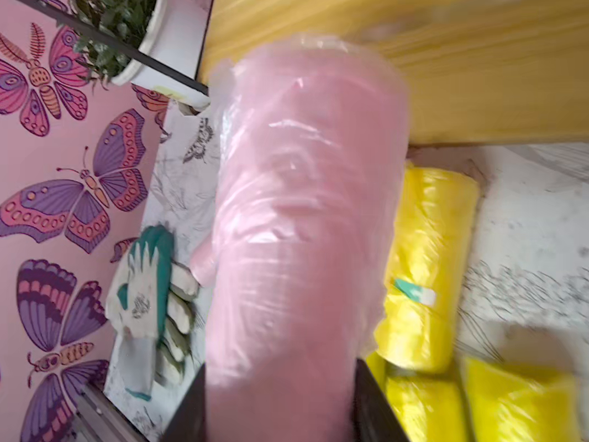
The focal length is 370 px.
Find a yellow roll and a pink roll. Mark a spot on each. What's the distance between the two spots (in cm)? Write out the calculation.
Yellow roll: at (440, 195), depth: about 26.2 cm
Pink roll: at (314, 125), depth: about 9.6 cm
Gap in the image plane: about 10.7 cm
Depth gap = 26.2 - 9.6 = 16.6 cm
Straight-line distance = sqrt(gap in the image plane^2 + depth gap^2) = sqrt(10.7^2 + 16.6^2) = 19.7 cm
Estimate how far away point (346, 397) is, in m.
0.081
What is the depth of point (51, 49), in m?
0.641
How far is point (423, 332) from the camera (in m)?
0.254
